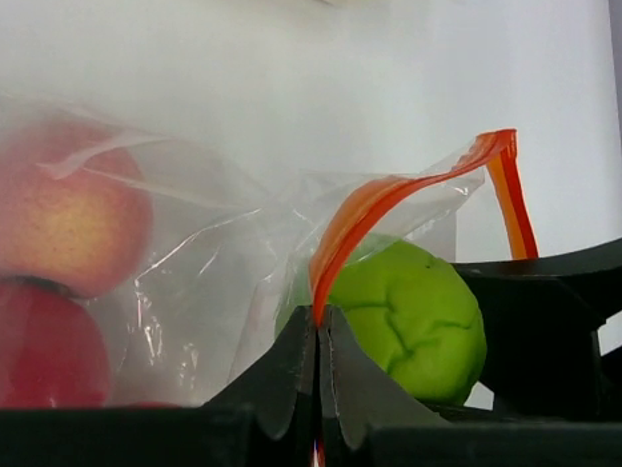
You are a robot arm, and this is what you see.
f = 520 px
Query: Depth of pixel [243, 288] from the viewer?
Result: 30.9 centimetres
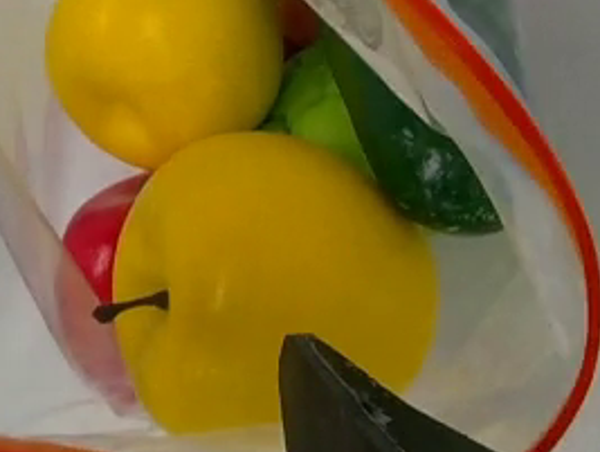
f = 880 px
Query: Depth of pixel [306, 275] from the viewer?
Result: 22.0 centimetres
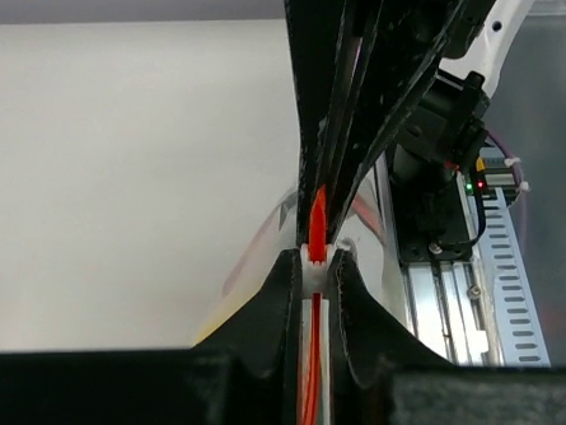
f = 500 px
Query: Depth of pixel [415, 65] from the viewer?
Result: 12.1 centimetres
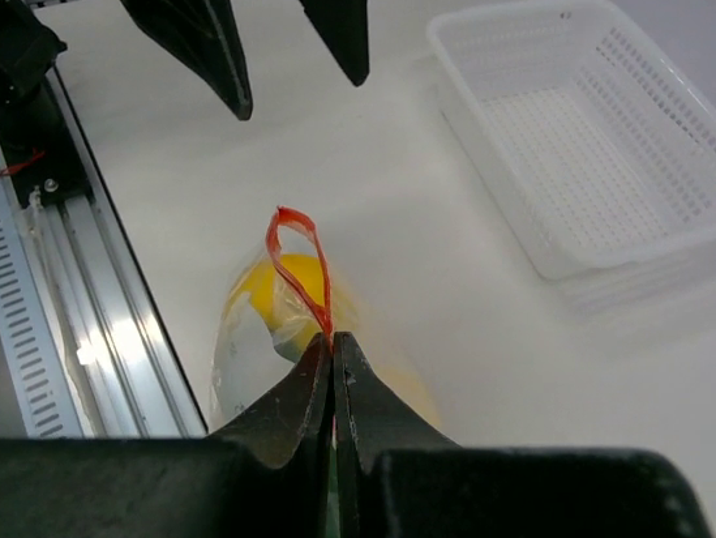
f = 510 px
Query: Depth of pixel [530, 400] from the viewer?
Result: 47.9 centimetres
